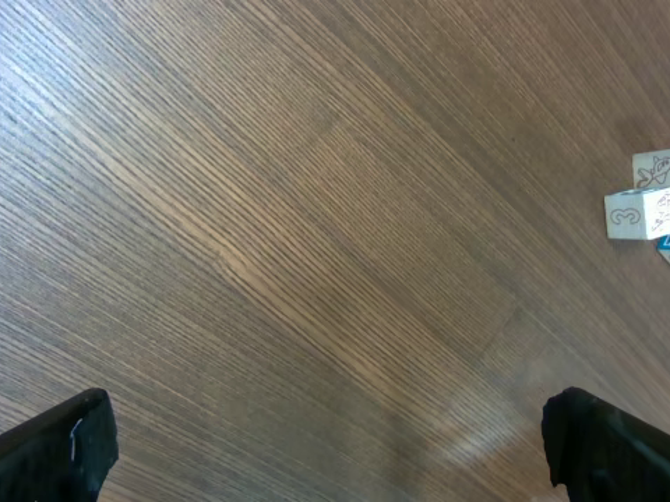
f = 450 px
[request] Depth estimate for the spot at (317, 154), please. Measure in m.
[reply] Its depth is about 0.235 meters.
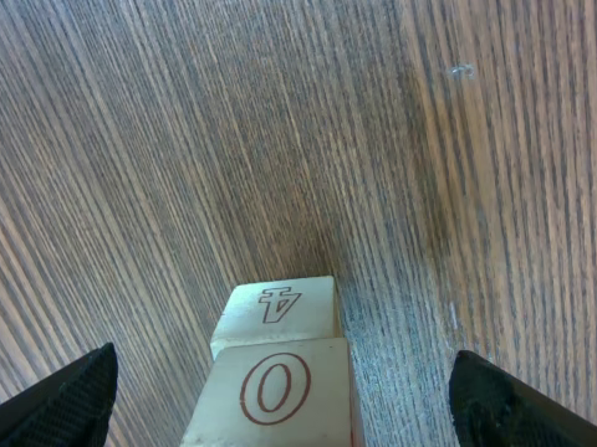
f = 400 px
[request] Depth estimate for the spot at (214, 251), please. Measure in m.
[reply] Its depth is about 0.120 meters.
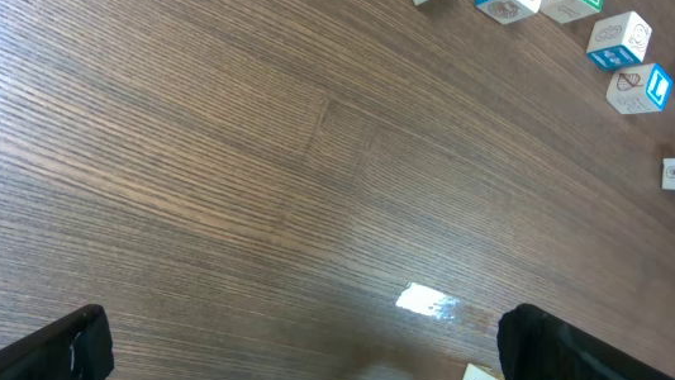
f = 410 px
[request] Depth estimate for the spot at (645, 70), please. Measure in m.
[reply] Its depth is about 0.350 meters.
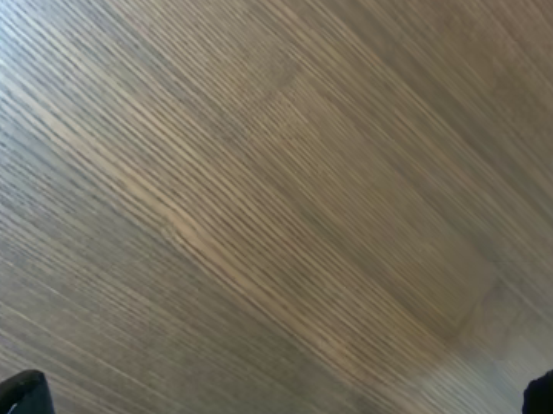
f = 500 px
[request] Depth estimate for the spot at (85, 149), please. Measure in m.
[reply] Its depth is about 0.209 meters.
